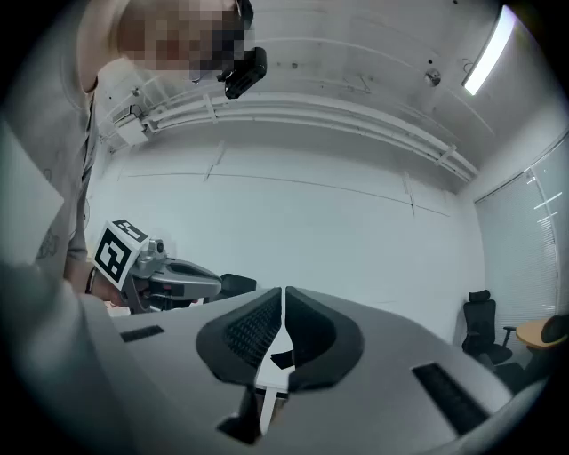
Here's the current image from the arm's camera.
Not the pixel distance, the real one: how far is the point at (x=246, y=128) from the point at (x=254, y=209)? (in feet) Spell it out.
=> four feet
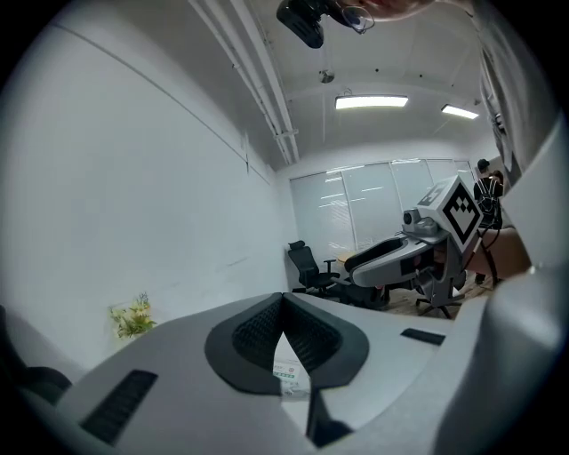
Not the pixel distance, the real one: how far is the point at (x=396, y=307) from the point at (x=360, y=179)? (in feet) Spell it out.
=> seven feet
